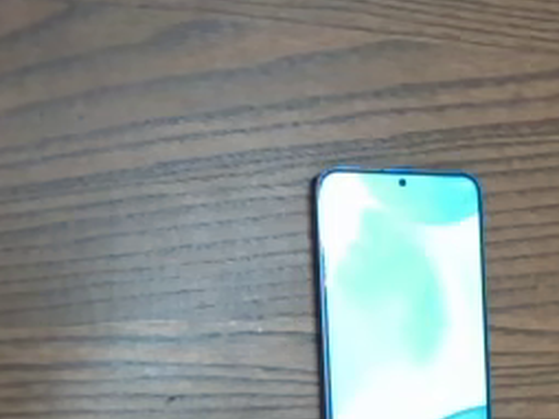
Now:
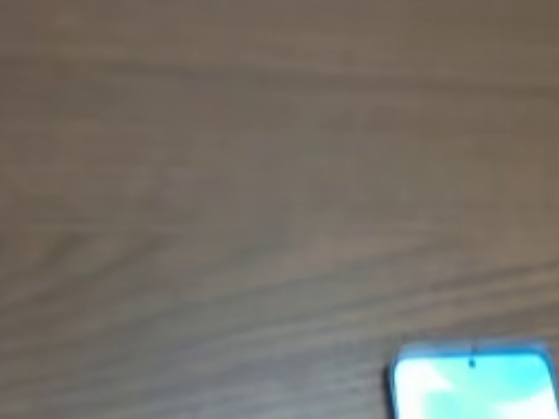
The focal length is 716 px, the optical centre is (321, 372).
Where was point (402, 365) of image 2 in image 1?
[332, 177]
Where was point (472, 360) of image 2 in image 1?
[403, 179]
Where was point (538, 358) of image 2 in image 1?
[469, 182]
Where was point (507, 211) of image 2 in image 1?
[465, 12]
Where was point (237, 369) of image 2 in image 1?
[159, 166]
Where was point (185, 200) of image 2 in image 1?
out of view
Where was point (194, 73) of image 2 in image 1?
out of view
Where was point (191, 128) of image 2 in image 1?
out of view
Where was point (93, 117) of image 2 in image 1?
out of view
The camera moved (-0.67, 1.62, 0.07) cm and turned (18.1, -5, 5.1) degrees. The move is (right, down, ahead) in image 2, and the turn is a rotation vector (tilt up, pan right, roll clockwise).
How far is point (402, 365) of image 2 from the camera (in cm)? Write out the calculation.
In image 1: (332, 177)
Lens distortion: small
Corrected for the turn = (332, 177) rotated by (-18.1, 5, -5.1) degrees = (387, 404)
Disparity in y = 404 - 365 = 39 px
Pixels from centre = 404 - 372 = 32 px
Depth = (focal length * move down - pixels from centre * move ahead) / disparity = (716 * 1.62 - 32 * 0.07) / 39 = (1159.92 - 2.24) / 39 = 1157.68 / 39 = 29.7 cm
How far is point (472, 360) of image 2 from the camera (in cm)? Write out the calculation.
In image 1: (403, 179)
Lens distortion: small
Corrected for the turn = (403, 179) rotated by (-18.1, 5, -5.1) degrees = (456, 399)
Disparity in y = 399 - 360 = 39 px
Pixels from centre = 399 - 372 = 27 px
Depth = (focal length * move down - pixels from centre * move ahead) / disparity = (716 * 1.62 - 27 * 0.07) / 39 = (1159.92 - 1.89) / 39 = 1158.03 / 39 = 29.7 cm
